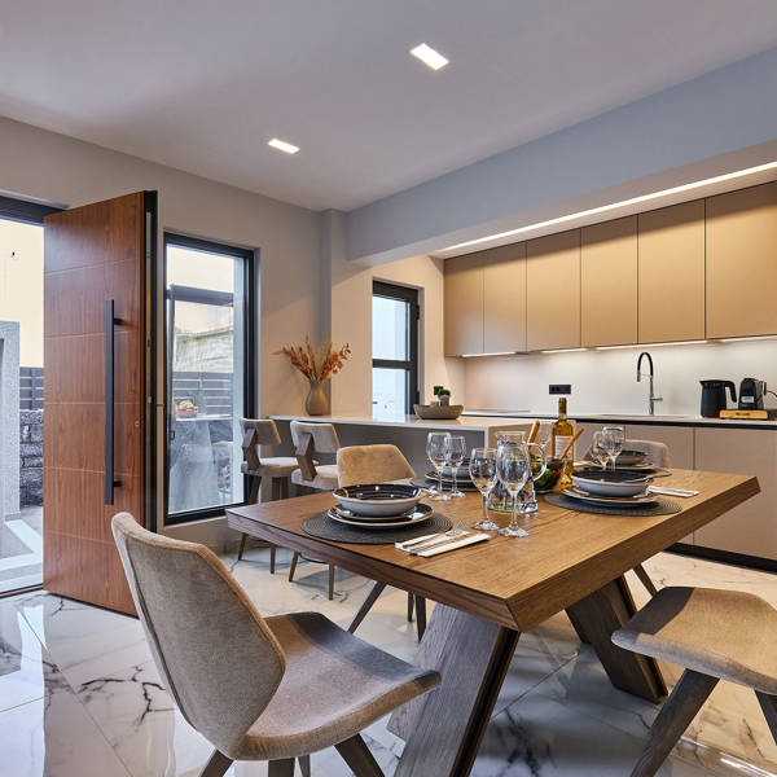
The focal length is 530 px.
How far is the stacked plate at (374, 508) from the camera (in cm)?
124.8
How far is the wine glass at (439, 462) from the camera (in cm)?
156.3
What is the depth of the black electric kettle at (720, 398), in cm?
356.2
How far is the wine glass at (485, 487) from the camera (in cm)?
129.3
